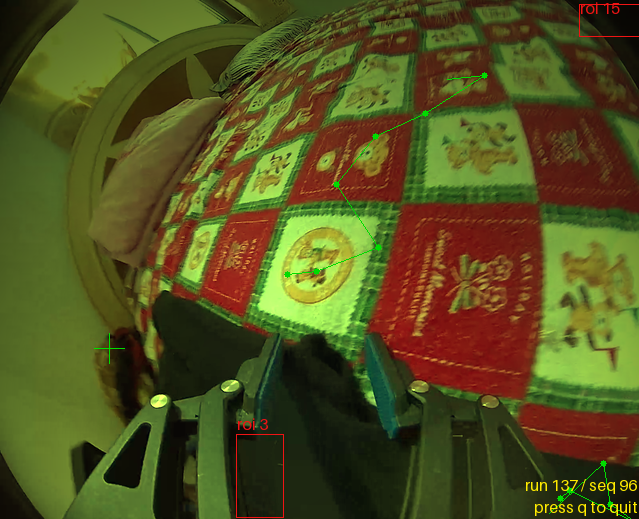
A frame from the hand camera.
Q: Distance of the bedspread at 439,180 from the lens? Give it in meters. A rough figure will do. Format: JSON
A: {"result_m": 0.13}
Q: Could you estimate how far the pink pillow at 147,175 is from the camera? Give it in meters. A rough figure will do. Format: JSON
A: {"result_m": 0.48}
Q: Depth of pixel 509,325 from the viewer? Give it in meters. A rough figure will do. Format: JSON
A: {"result_m": 0.08}
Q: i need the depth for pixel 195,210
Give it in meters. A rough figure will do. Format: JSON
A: {"result_m": 0.34}
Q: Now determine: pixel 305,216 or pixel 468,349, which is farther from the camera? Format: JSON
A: {"result": "pixel 305,216"}
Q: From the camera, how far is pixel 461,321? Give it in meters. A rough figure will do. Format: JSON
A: {"result_m": 0.10}
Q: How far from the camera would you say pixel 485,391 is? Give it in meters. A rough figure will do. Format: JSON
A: {"result_m": 0.08}
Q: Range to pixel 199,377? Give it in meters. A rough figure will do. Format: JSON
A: {"result_m": 0.17}
